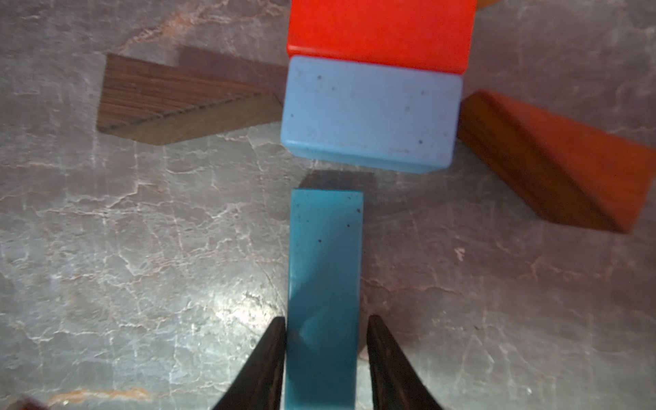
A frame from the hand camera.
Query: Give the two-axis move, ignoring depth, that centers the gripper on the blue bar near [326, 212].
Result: Right 0 centimetres, then up 4 centimetres
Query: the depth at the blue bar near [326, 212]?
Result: ~9 centimetres
